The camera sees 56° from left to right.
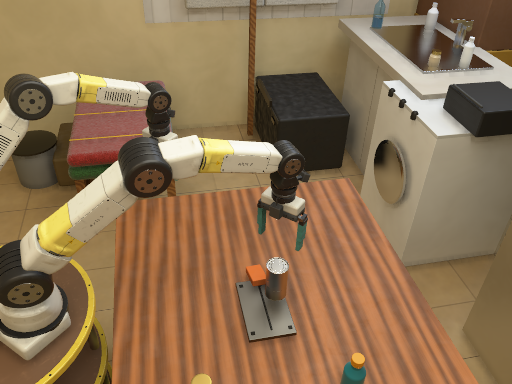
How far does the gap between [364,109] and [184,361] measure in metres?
2.412

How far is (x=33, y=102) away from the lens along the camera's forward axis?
120.7 cm

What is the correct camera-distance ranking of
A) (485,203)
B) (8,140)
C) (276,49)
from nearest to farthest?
(8,140), (485,203), (276,49)

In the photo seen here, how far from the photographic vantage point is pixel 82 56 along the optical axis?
3.361 metres

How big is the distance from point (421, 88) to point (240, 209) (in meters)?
1.302

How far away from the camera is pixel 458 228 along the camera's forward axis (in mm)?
2606

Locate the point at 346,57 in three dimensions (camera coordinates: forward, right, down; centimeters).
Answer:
(379.4, 71.3, -106.0)

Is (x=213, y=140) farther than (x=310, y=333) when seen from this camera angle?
No

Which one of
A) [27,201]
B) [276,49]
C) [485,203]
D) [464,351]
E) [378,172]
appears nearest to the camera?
[464,351]

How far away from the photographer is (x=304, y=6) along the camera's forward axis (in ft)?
11.404

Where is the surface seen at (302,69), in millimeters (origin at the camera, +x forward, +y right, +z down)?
(3775, 365, -961)

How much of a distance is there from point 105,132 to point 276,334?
1841 millimetres

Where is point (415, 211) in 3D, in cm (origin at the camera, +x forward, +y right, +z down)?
(245.5, 81.4, 9.9)

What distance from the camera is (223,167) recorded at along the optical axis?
109.2 cm

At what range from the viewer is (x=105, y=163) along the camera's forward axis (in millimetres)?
2629

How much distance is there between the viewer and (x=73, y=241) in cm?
106.5

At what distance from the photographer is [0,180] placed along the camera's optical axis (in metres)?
3.247

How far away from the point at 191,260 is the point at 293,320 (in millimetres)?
406

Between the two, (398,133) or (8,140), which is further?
(398,133)

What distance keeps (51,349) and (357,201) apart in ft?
3.939

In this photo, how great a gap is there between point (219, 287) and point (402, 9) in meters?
2.983

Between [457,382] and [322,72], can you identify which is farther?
[322,72]

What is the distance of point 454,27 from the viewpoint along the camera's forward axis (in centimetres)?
323.7
